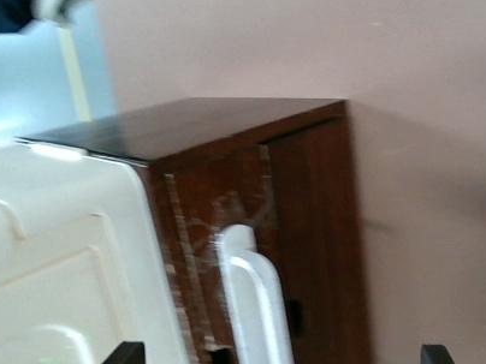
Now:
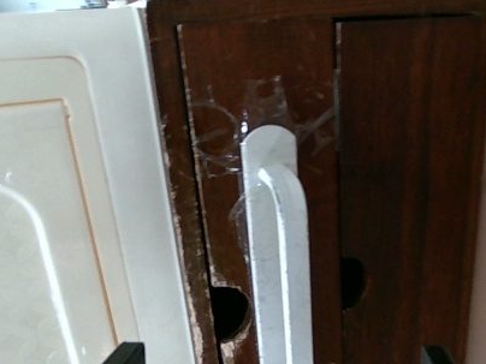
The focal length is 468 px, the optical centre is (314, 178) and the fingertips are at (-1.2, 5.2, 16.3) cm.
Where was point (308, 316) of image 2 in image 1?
[288, 349]
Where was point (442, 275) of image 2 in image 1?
[349, 294]
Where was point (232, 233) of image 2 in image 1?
[219, 308]
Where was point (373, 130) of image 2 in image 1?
[294, 209]
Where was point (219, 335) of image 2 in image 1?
out of view
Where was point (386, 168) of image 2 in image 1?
[306, 232]
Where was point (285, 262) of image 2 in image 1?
[270, 316]
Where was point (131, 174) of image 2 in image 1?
[144, 287]
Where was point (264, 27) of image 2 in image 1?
[220, 161]
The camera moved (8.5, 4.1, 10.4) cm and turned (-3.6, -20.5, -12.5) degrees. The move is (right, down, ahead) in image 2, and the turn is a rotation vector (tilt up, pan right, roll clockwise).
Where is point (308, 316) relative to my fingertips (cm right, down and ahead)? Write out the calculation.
In image 1: (288, 349)
Lens distortion: small
With the camera's turn undone = (288, 349) rotated by (3.6, 20.5, 12.5) degrees = (423, 330)
Disparity in x = 423 − 308 = 115 px
Pixels from centre = 423 − 314 = 109 px
Depth = (focal length × move right − pixels from centre × move ahead) ÷ disparity = (468 × 8.5 − 109 × 10.4) ÷ 115 = (3978 − 1133.6) ÷ 115 = 2844.4 ÷ 115 = 24.7 cm
Right of the camera = (x − centre x) × depth ÷ focal length = (308 − 314) × 24.7 ÷ 468 = -0.3 cm
Down from the camera = (y − centre y) × depth ÷ focal length = (316 − 178) × 24.7 ÷ 468 = 7.3 cm
From the fingertips = (right, down, depth) − fingertips = (-0.3, 7.3, 24.7) − (-1.2, 5.2, 16.3) = (0.9, 2.1, 8.4) cm
Would closing now pinch that exact spot? no
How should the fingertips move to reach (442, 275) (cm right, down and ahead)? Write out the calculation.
In image 1: (349, 294)
Lens distortion: small
With the camera's turn undone = (349, 294) rotated by (3.6, 20.5, 12.5) degrees = (501, 296)
Disparity in x = 501 − 442 = 59 px
Pixels from centre = 501 − 314 = 187 px
Depth = (focal length × move right − pixels from centre × move ahead) ÷ disparity = (468 × 8.5 − 187 × 10.4) ÷ 59 = (3978 − 1944.8) ÷ 59 = 2033.2 ÷ 59 = 34.5 cm
Right of the camera = (x − centre x) × depth ÷ focal length = (442 − 314) × 34.5 ÷ 468 = 9.4 cm
Down from the camera = (y − centre y) × depth ÷ focal length = (275 − 178) × 34.5 ÷ 468 = 7.2 cm
From the fingertips = (right, down, depth) − fingertips = (9.4, 7.2, 34.5) − (-1.2, 5.2, 16.3) = (10.6, 2.0, 18.2) cm
Would closing now pinch that exact spot? no
